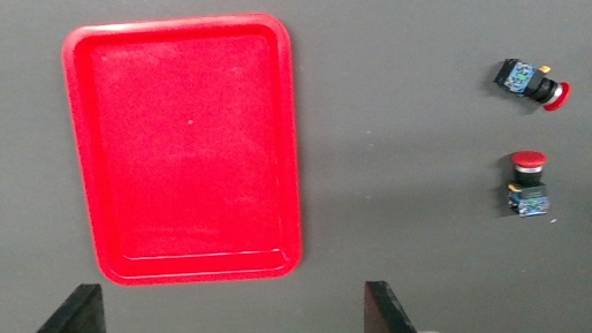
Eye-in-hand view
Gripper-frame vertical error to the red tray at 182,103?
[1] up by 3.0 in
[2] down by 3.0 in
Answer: [1]
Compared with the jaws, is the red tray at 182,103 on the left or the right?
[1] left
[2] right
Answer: [1]
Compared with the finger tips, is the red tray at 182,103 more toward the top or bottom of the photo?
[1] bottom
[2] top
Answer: [2]
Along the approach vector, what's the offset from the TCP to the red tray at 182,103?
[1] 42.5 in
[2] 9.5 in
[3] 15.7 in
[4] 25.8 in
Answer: [3]
